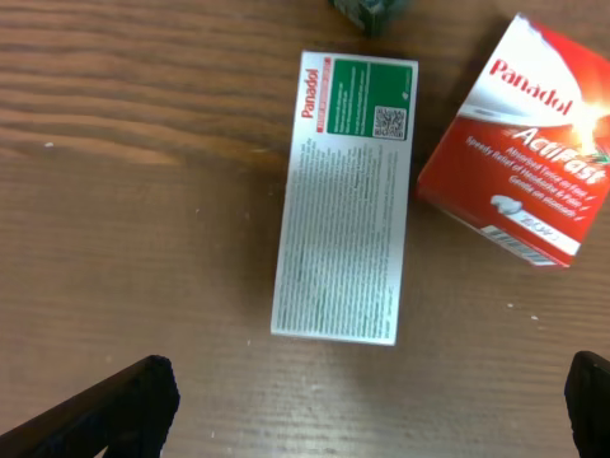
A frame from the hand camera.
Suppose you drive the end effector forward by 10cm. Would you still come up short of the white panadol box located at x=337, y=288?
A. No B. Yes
A
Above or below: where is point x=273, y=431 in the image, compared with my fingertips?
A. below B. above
A
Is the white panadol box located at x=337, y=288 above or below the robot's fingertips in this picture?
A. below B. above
B
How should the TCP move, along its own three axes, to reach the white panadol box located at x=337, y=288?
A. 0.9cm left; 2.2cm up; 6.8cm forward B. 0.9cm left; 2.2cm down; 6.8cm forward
B
